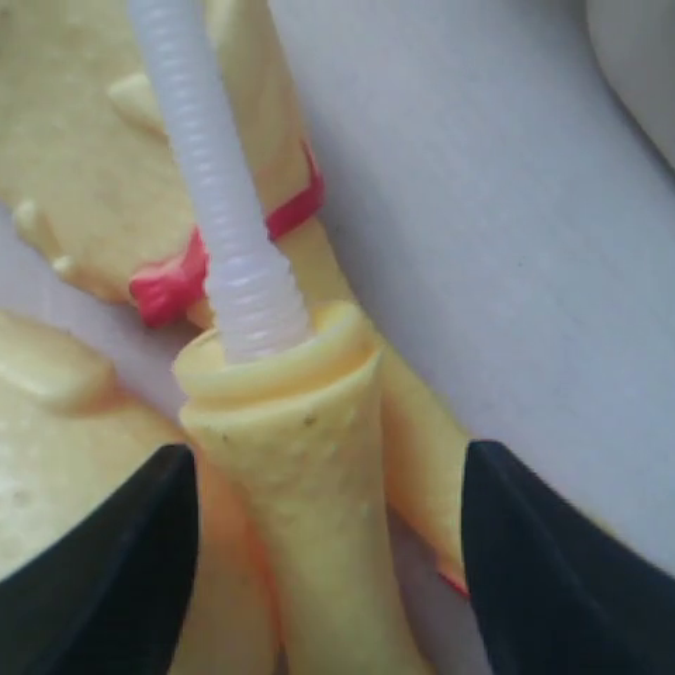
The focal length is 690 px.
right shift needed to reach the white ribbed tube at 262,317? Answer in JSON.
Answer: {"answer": false}
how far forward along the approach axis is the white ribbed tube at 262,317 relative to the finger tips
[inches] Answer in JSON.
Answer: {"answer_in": 0.6}
